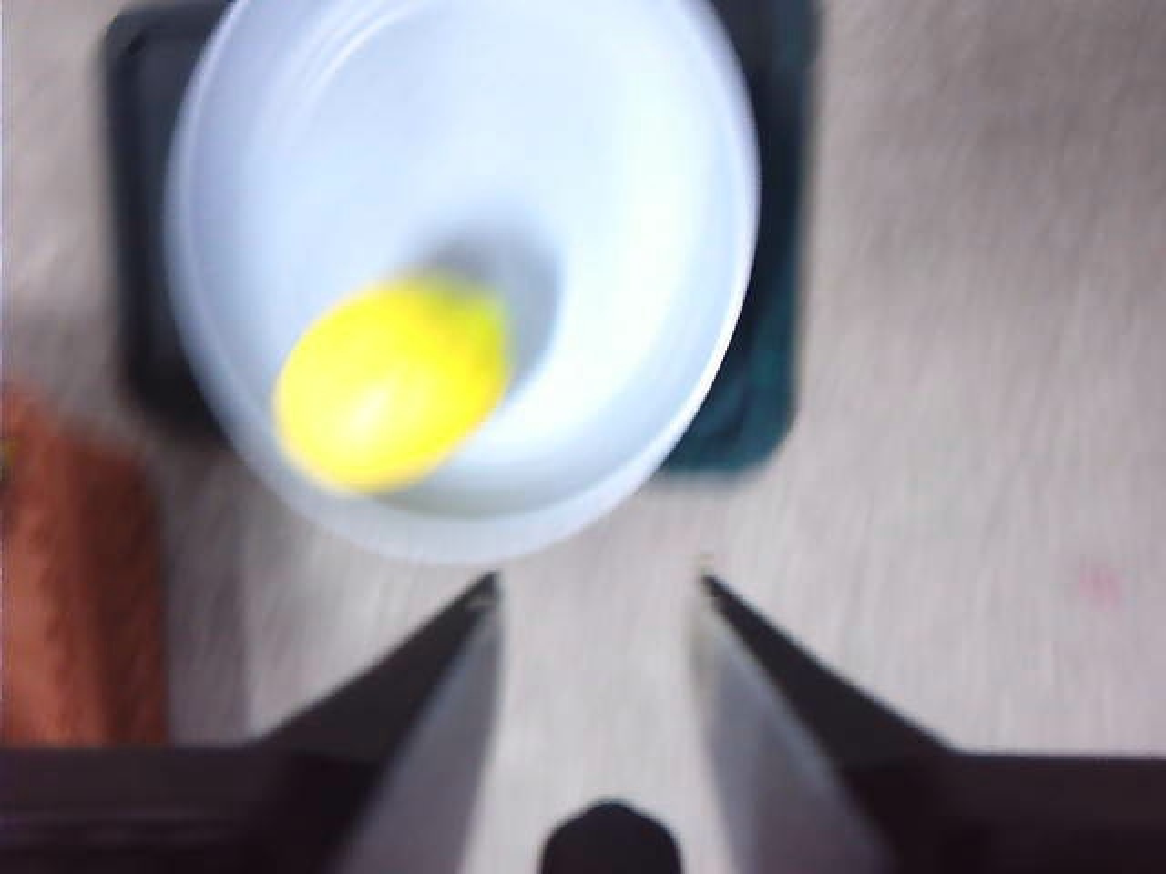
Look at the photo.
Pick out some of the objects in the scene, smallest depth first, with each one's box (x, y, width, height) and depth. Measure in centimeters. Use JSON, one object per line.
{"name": "yellow lemon", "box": [271, 273, 239, 219], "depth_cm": 22.4}
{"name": "white bowl", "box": [168, 0, 590, 563], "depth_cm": 24.3}
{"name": "orange brown object", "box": [0, 386, 166, 361], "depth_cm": 28.1}
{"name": "dark green tray", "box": [104, 0, 712, 472], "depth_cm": 30.7}

